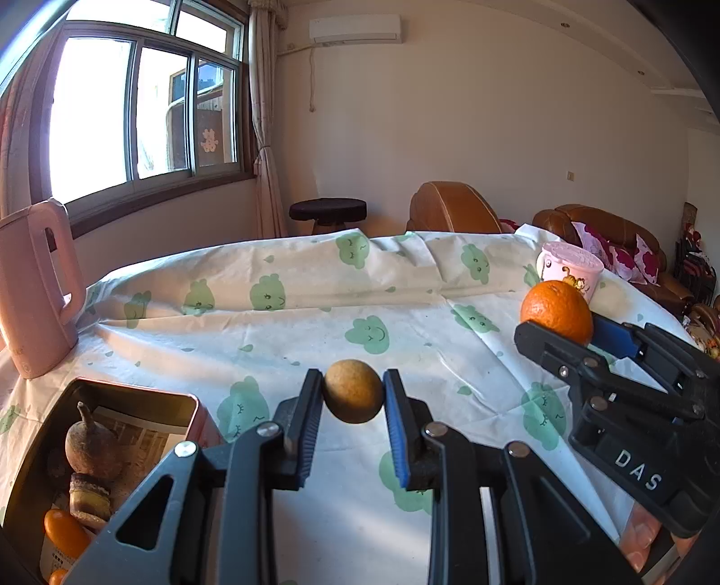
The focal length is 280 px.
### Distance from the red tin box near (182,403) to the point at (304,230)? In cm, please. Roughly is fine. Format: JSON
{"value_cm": 226}

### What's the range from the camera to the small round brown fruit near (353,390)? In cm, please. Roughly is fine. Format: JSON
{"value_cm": 10}

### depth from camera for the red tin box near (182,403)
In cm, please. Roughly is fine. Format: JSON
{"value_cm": 15}

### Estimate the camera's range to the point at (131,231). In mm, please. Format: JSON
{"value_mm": 933}

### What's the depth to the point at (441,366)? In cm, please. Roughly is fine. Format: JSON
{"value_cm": 23}

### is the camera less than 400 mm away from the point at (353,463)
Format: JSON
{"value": true}

